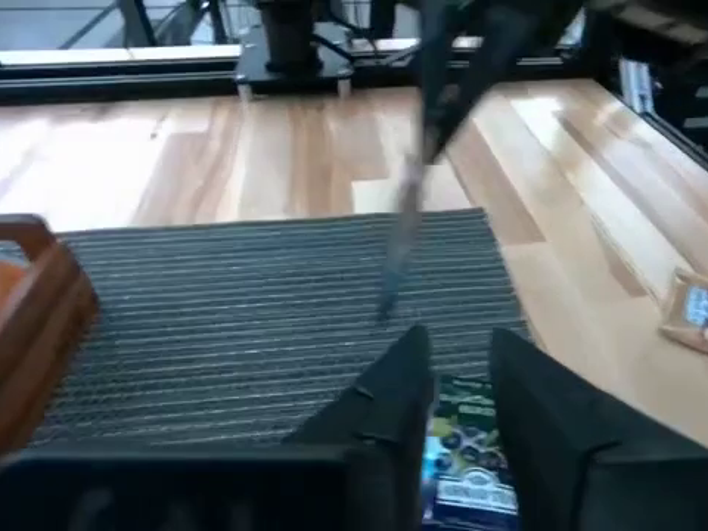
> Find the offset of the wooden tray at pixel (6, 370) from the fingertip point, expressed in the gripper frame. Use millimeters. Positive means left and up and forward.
198, -59, 86
